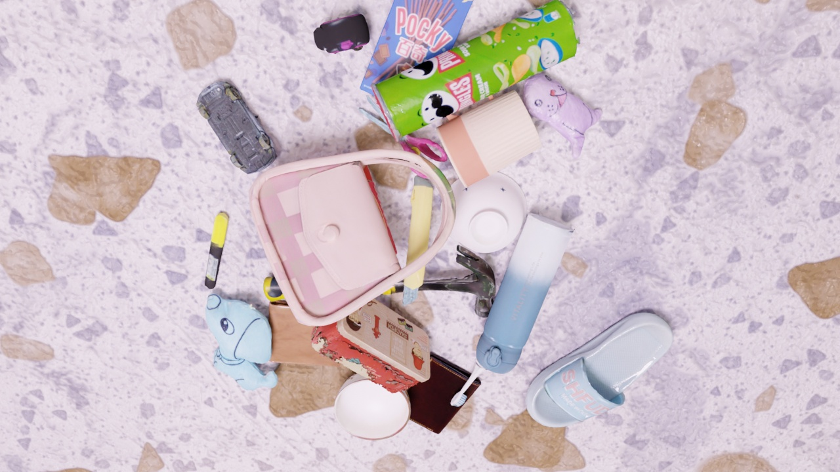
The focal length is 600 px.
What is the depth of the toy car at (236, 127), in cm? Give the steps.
Edges: (209, 85), (264, 168)
Real span across the view ≈ 12.6 cm
Apparent span = √((264 − 209)² + (168 − 85)²) = 100 px
Depth = focal length × real span / apparent span = 600 × 12.6 / 100 = 75.6 cm
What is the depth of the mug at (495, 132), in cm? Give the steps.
Edges: (448, 158), (530, 116)
Real span across the view ≈ 11.4 cm
Apparent span = √((530 − 448)² + (158 − 116)²) = 92 px
Depth = focal length × real span / apparent span = 600 × 11.4 / 92 = 74.3 cm
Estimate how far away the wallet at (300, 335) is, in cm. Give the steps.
Edges: (270, 360), (331, 360)
Real span across the view ≈ 9.1 cm
Apparent span = 331 − 270 = 61 px
Depth = focal length × real span / apparent span = 600 × 9.1 / 61 = 89.5 cm
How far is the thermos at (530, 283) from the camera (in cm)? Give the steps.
Edges: (551, 219), (490, 370)
Real span across the view ≈ 22.0 cm
Apparent span = √((551 − 490)² + (370 − 219)²) = 163 px
Depth = focal length × real span / apparent span = 600 × 22.0 / 163 = 81.0 cm
